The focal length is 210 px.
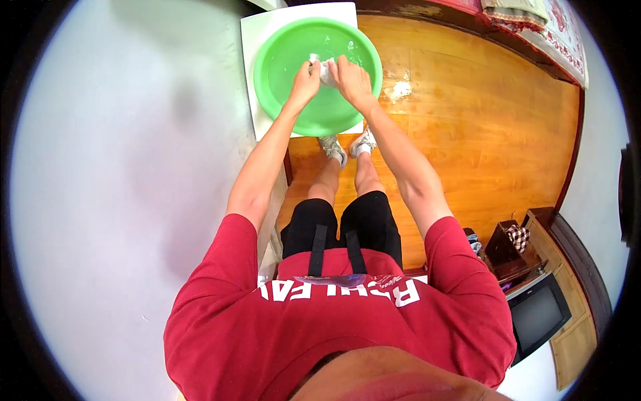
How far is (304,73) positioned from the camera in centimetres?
40.2

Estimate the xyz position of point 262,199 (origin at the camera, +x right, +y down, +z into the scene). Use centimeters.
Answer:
(-10.1, 0.6, 33.9)

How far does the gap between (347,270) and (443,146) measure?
40.14 inches

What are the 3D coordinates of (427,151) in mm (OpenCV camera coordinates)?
(643, -275, 1104)

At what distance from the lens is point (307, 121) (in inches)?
22.18

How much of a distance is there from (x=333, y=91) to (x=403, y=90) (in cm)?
57.6

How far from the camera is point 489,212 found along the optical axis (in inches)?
47.44

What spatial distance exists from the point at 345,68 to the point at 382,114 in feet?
0.46

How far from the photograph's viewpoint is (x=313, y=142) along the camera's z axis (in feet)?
3.66

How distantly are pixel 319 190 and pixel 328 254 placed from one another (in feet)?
0.88

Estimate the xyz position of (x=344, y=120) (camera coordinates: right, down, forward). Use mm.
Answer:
(69, -221, 568)

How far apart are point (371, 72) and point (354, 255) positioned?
1.574 ft

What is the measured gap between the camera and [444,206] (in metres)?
0.26

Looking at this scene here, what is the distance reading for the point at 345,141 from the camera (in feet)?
3.61

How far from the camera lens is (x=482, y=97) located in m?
0.76

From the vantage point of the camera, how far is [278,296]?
24.3 centimetres

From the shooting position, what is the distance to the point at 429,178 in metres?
0.28

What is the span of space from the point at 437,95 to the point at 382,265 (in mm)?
954
